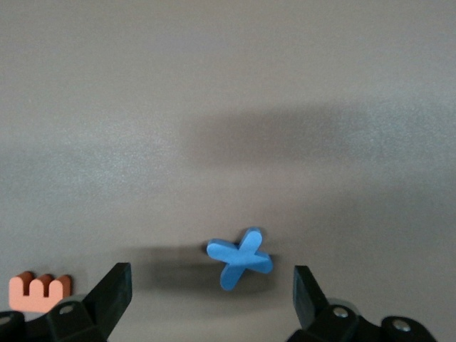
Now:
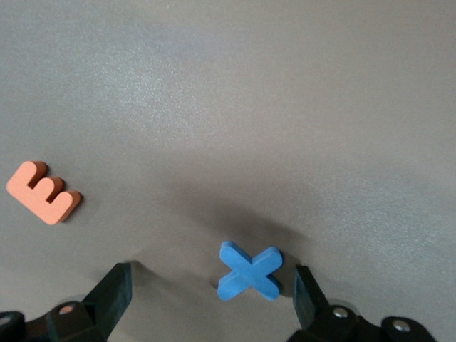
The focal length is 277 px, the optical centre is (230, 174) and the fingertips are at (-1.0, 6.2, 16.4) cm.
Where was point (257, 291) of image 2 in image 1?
[253, 270]
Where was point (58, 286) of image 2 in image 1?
out of view
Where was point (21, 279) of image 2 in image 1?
out of view
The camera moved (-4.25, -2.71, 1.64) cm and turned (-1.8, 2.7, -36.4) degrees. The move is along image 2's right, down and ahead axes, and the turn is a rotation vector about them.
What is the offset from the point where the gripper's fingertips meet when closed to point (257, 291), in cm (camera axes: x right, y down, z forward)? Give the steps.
In image 1: (253, 270)
Lens distortion: small
Without the rotation = (253, 270) rotated by (1.8, -2.7, 36.4) degrees = (182, 252)
Shift in x = 182 - 257 = -75 px
Pixels from centre = 182 - 230 = -48 px
Depth = (focal length × move right - pixels from centre × move ahead) / shift = (277 × (-4.25) - (-48) × 1.64) / (-75) = (-1177.25 - (-78.72)) / (-75) = -1098.53 / (-75) = 14.6 cm
Right of the camera = (x - centre x) × depth / focal length = (257 - 230) × 14.6 / 277 = 1.4 cm
Down from the camera = (y - centre y) × depth / focal length = (291 - 174) × 14.6 / 277 = 6.2 cm
From the fingertips = (right, down, depth) - fingertips = (1.4, 6.2, 14.6) - (-1.0, 6.2, 16.4) = (2.4, 0.0, -1.8) cm
Would closing now pinch that exact spot? maybe
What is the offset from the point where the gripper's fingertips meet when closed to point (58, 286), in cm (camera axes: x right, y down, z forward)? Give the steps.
In image 1: out of view, so can't triangulate
Estimated depth ≈ 15.2 cm
Right of the camera ≈ -9.6 cm
Down from the camera ≈ 6.3 cm
From the fingertips = (right, down, depth) - fingertips = (-9.6, 6.3, 15.2) - (-1.0, 6.2, 16.4) = (-8.6, 0.1, -1.2) cm
Would closing now pinch that exact spot? no
